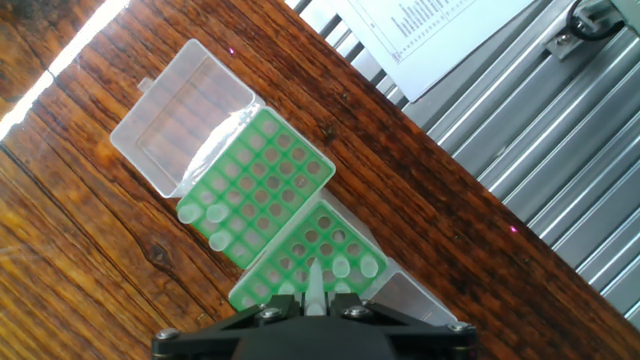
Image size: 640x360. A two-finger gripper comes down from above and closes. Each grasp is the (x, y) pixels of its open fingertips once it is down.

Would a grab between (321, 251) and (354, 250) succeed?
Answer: No

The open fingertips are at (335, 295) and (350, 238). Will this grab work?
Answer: Yes

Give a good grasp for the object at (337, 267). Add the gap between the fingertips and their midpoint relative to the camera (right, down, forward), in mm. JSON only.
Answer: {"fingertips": [[318, 272], [362, 259]], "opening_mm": 40, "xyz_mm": [15, 79, 396]}

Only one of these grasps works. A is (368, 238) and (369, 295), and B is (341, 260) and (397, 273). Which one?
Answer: A

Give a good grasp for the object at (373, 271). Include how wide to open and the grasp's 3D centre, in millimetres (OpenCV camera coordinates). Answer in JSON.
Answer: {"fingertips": [[368, 247], [369, 286]], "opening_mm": 34, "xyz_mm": [40, 80, 396]}

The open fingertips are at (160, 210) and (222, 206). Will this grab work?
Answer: Yes

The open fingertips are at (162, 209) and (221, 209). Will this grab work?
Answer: Yes

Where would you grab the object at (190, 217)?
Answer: [[183, 191], [199, 234]]

